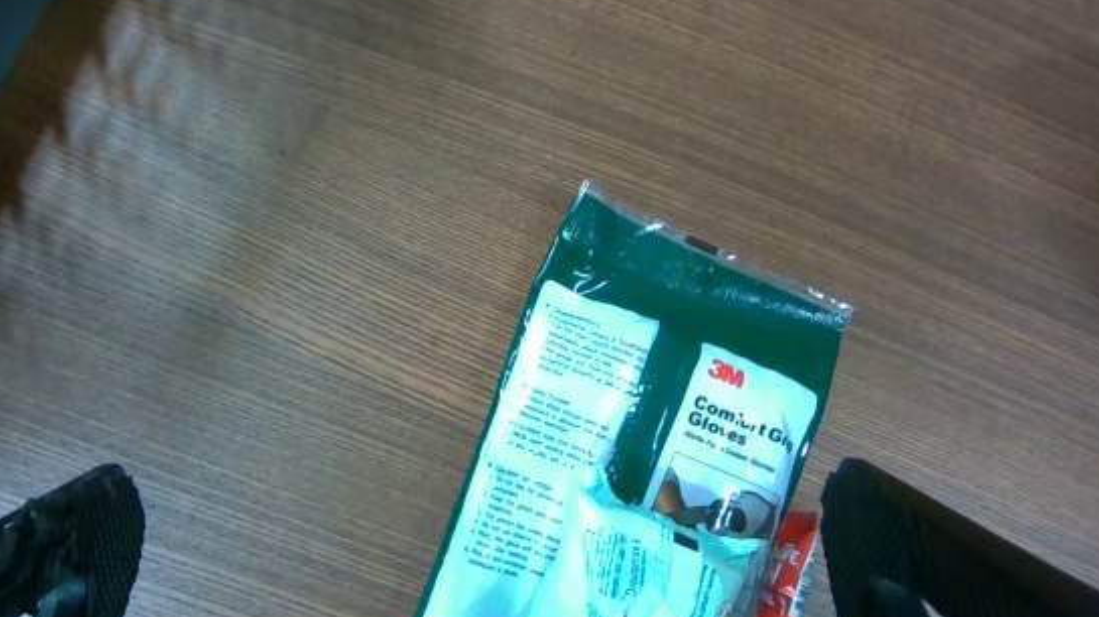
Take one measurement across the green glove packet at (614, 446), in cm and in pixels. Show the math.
True span ≈ 12.9 cm
Edges: (492, 403), (787, 508)
Apparent span = √((787 - 492)² + (508 - 403)²) = 313 px
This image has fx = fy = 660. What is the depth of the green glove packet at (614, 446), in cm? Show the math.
Distance from the camera = focal length × true span / apparent span = 660 × 12.9 / 313 = 27.2 cm
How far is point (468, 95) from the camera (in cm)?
30.0
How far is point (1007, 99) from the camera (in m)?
0.324
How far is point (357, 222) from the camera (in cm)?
28.5
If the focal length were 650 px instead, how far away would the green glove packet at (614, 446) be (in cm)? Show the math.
Distance from the camera = focal length × true span / apparent span = 650 × 12.9 / 313 = 26.8 cm
